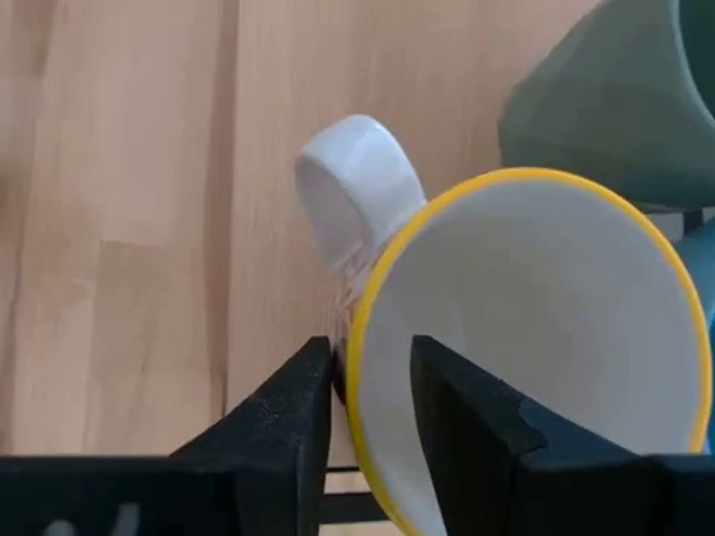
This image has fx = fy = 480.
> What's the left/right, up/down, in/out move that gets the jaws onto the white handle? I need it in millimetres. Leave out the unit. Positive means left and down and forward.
(4, -35, 15)
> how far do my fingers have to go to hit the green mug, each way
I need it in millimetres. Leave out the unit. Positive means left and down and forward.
(-84, -52, 48)
